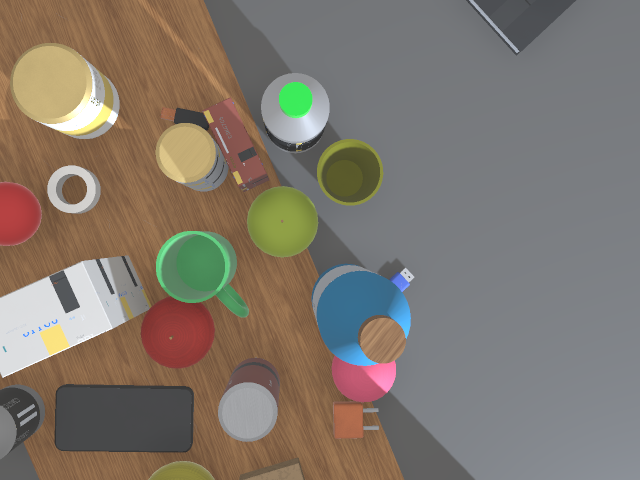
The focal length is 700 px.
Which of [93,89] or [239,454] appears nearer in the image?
[93,89]

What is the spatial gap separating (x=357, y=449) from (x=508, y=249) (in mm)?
273

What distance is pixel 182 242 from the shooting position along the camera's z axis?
0.726m

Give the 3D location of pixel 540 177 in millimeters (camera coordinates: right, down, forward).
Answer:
(242, -69, 765)

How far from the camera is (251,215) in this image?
699mm

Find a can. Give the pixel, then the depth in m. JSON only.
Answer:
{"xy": [64, 91], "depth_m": 0.633}

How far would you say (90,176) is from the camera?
2.375ft

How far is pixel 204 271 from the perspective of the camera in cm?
74.4

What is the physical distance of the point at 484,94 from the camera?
76.1 centimetres

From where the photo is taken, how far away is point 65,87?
633 millimetres

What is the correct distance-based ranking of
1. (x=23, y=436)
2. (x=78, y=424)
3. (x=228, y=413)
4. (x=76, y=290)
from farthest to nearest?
(x=78, y=424) → (x=23, y=436) → (x=228, y=413) → (x=76, y=290)

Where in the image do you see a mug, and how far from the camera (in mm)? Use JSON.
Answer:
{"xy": [199, 269], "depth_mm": 744}

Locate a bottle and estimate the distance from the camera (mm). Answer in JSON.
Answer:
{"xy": [360, 315], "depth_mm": 499}

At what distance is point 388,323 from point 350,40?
0.405 metres

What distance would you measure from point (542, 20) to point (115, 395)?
0.606 m

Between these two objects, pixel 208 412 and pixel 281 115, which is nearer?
pixel 281 115

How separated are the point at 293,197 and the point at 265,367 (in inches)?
6.89

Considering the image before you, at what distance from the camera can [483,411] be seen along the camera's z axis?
764 mm

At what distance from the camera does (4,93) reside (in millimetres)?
739

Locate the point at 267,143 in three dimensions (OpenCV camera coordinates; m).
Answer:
(-0.057, -0.104, 0.752)
